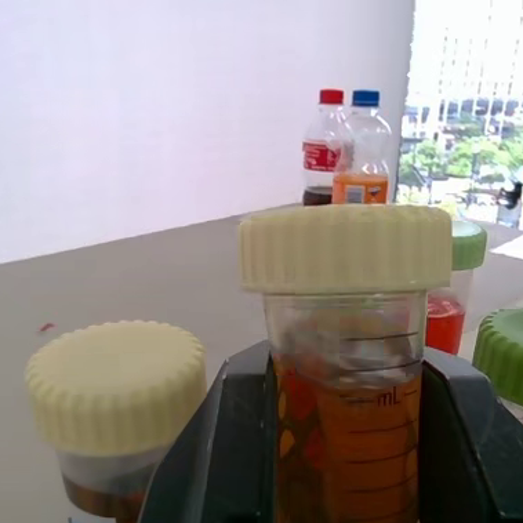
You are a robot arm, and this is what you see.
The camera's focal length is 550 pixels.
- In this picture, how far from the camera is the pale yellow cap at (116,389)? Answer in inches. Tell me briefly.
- That's 3.9 inches.
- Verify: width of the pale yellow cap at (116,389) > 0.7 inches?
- Yes.
